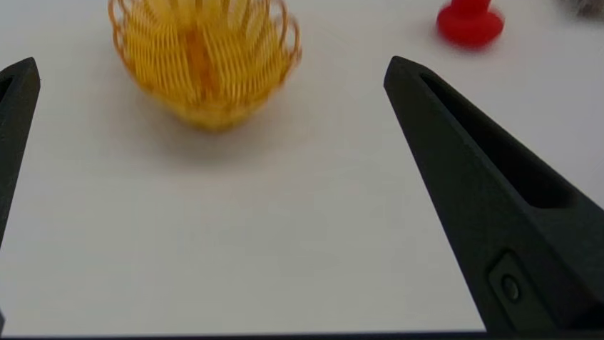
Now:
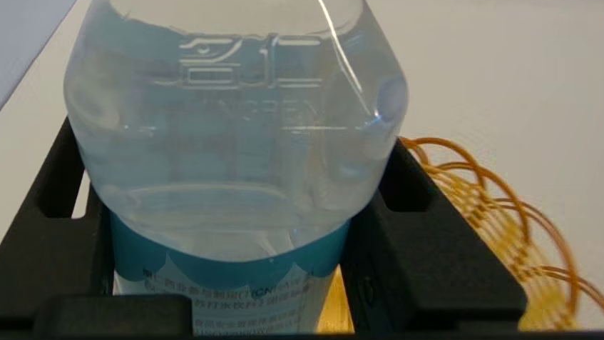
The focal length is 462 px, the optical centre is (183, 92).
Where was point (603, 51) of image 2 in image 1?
out of view
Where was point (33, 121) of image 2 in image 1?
out of view
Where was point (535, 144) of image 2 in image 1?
out of view
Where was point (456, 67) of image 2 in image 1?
out of view
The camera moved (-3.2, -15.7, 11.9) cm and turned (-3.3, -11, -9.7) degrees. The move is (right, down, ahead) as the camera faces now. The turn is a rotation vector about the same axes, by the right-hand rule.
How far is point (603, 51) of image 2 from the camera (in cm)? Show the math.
In image 1: out of view, so can't triangulate
Depth ~ 36.8 cm
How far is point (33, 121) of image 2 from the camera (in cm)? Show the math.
In image 1: out of view, so can't triangulate
Depth ~ 38.1 cm
